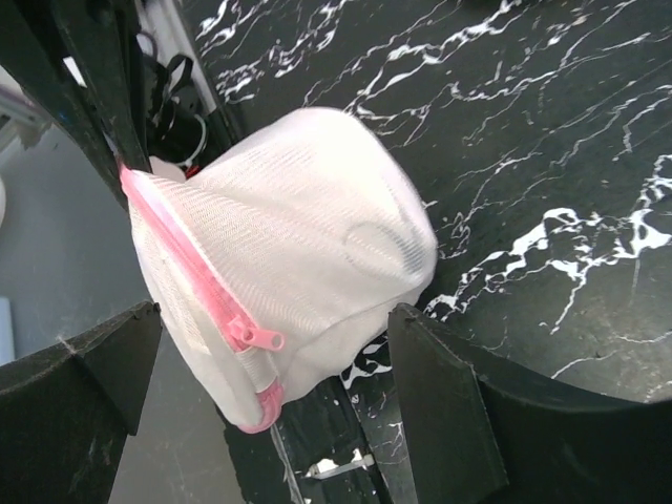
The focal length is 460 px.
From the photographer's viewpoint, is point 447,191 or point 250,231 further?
point 447,191

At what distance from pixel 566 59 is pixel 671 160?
111 mm

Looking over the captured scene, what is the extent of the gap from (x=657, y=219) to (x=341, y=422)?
0.880 feet

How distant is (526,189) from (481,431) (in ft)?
1.033

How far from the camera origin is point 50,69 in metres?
0.148

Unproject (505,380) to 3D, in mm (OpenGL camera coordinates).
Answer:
(29, -23, -82)

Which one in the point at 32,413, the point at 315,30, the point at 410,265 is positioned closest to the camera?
the point at 32,413

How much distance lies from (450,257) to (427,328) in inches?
10.36

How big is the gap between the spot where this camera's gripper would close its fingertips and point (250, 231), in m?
0.058

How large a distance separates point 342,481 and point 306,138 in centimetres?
27.4

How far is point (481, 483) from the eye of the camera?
0.256 feet

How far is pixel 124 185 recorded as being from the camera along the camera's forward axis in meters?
0.179

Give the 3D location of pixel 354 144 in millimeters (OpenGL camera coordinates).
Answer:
(9, 55, -236)

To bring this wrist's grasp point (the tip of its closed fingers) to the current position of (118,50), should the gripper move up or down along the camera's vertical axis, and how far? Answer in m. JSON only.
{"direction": "up", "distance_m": 0.091}

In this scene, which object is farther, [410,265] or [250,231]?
[410,265]

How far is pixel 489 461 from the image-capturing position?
0.246 ft

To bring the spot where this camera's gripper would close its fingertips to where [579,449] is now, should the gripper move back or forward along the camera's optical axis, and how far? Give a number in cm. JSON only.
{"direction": "back", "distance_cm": 9.3}

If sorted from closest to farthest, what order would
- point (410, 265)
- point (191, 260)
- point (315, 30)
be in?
point (191, 260) → point (410, 265) → point (315, 30)

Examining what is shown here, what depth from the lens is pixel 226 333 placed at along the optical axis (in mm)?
180

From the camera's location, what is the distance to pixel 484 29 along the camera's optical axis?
40.8 centimetres

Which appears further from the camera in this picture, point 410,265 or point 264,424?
point 410,265

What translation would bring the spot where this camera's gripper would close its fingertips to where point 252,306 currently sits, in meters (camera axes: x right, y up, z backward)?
(-0.014, -0.004, -0.041)

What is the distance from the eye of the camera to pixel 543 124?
0.366 m

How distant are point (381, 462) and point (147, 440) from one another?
25.3 cm

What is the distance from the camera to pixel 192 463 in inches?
16.50

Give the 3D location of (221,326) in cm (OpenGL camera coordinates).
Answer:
(-4.7, -3.0, -18.0)

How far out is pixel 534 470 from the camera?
63 millimetres
